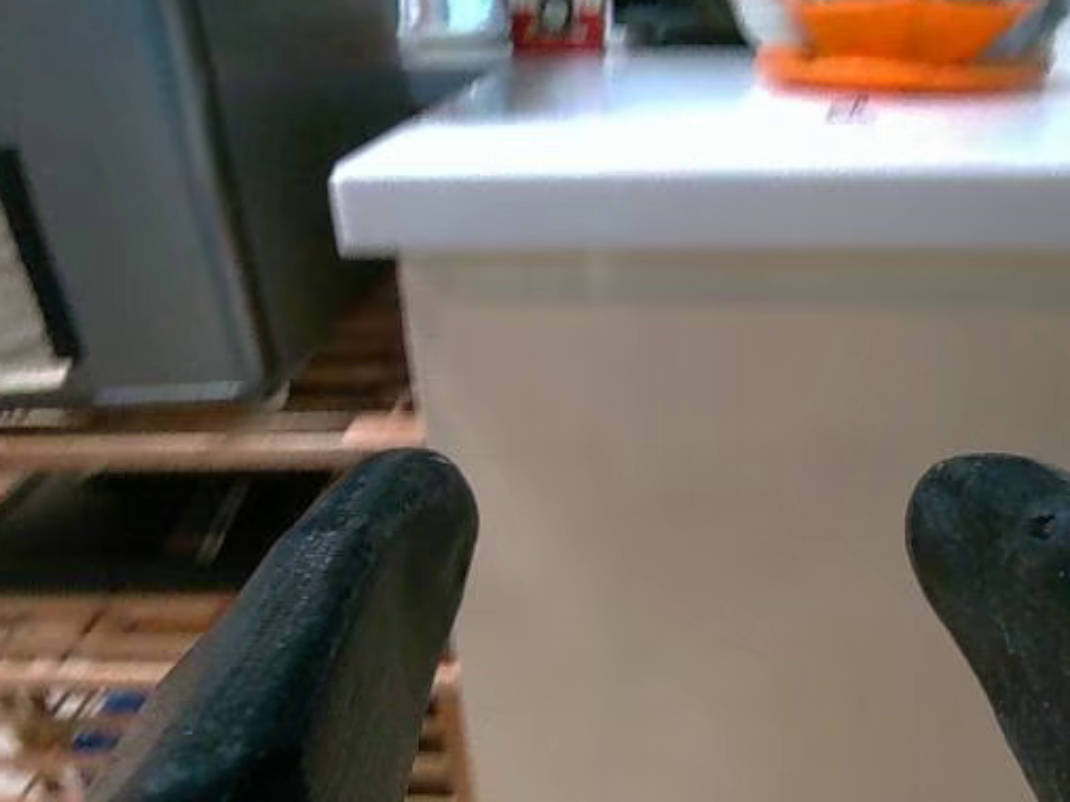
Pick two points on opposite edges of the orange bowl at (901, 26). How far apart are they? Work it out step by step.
Actual size ≈ 12.8 cm
Edges: (802, 26), (1013, 26)
Size in pixels = 1013 − 802 = 211 px
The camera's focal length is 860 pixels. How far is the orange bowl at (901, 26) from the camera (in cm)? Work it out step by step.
Distance from the camera = focal length × actual size / size in pixels = 860 × 12.8 / 211 = 52.2 cm
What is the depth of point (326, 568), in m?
0.07
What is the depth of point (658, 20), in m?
0.94
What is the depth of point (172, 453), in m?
0.49
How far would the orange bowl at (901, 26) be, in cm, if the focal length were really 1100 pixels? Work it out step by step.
Distance from the camera = focal length × actual size / size in pixels = 1100 × 12.8 / 211 = 66.7 cm
